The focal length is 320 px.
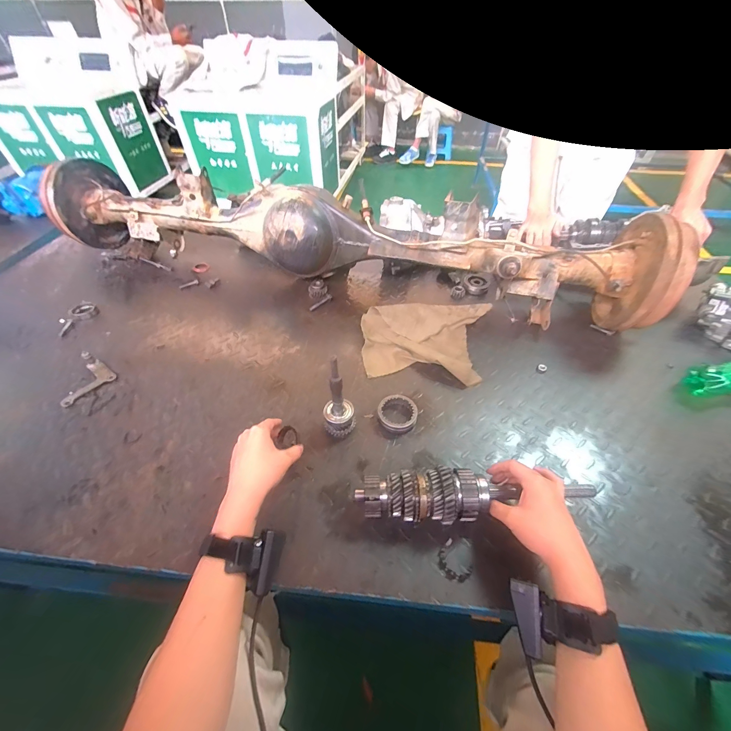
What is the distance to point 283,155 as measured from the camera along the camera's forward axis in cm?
237.6

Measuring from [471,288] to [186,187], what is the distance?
76.6cm

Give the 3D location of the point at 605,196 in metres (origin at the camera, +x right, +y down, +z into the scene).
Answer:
(0.849, -0.600, 1.124)

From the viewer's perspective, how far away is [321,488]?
0.494 meters

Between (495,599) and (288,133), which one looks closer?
(495,599)

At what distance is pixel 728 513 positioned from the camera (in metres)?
0.468

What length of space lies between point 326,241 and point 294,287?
18.6cm

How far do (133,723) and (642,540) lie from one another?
0.620 m

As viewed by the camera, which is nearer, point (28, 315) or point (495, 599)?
point (495, 599)

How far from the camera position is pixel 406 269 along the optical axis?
0.937 meters

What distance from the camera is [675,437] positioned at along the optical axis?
0.569 metres

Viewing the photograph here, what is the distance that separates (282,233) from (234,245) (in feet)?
1.319

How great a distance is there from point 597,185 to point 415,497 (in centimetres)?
128.7

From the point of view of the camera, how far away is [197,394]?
626 mm

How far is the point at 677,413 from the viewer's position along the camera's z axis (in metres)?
0.601

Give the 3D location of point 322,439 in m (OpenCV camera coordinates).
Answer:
(-0.075, 0.129, 0.553)

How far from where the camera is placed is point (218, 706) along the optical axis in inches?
11.64

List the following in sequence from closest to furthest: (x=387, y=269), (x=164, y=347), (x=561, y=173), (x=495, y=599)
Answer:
(x=495, y=599), (x=164, y=347), (x=387, y=269), (x=561, y=173)

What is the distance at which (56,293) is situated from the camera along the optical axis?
2.742ft

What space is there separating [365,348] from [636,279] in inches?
22.58

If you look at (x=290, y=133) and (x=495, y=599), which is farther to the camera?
(x=290, y=133)

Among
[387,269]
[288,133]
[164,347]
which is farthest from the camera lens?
[288,133]

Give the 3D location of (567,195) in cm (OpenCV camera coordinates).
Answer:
(72.2, -60.8, 113.3)
